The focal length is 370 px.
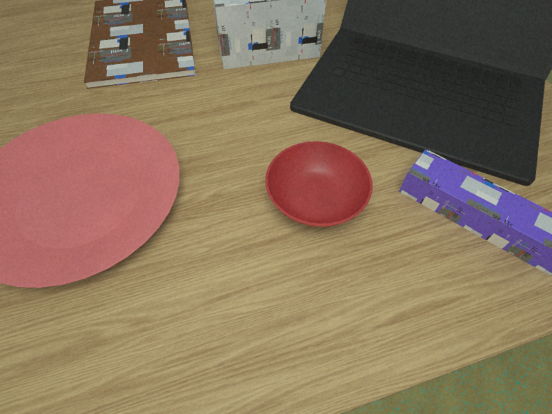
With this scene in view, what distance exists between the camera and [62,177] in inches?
18.10

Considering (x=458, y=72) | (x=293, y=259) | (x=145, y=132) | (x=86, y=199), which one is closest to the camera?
(x=293, y=259)

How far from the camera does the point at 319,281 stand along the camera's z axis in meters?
0.388

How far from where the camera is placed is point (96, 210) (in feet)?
1.418

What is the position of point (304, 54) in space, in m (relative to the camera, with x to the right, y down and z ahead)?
(0.046, -0.245, 0.597)

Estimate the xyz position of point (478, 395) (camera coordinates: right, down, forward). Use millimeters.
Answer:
(556, 518, 1017)

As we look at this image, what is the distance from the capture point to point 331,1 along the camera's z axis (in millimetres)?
707

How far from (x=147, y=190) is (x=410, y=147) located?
339mm

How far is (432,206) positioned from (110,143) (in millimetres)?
413

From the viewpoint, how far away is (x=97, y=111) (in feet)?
1.750

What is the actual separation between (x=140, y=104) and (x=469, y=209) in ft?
1.503

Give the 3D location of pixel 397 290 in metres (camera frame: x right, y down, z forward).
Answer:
(0.125, 0.086, 0.383)

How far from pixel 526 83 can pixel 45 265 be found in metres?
0.680

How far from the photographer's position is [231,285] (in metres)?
0.385

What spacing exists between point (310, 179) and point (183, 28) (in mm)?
380

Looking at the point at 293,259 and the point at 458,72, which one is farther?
the point at 458,72

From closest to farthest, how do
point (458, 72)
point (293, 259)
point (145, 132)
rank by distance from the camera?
point (293, 259)
point (145, 132)
point (458, 72)

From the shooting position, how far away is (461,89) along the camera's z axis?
0.543 meters

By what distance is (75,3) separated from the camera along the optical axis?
702 millimetres

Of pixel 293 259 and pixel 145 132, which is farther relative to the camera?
pixel 145 132

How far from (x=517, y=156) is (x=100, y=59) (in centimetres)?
61.8

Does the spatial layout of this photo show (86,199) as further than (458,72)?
No

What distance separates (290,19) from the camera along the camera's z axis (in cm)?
54.4
